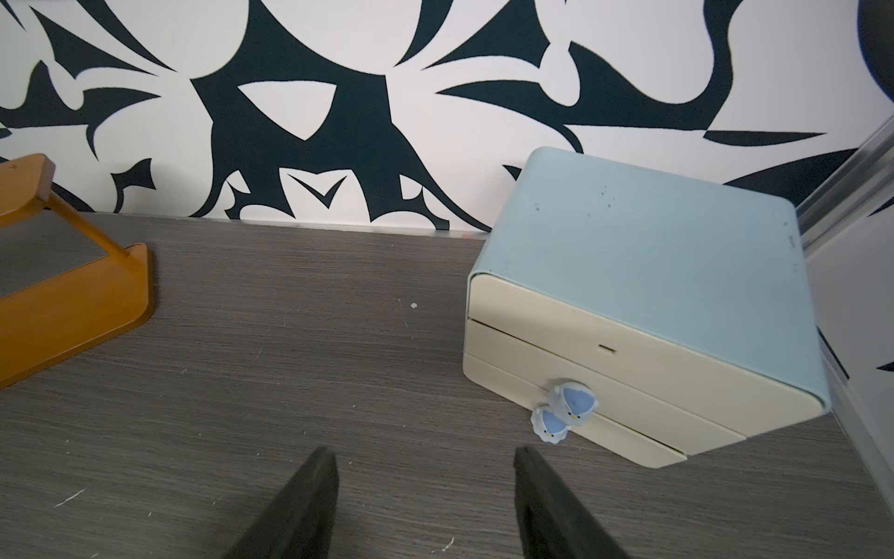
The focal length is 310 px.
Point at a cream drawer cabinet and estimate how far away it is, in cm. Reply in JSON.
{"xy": [629, 299], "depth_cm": 17.0}
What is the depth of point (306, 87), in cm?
34.1
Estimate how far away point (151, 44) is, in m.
0.33
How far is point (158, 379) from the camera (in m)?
0.33
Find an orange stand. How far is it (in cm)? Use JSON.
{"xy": [72, 310], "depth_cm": 37.4}
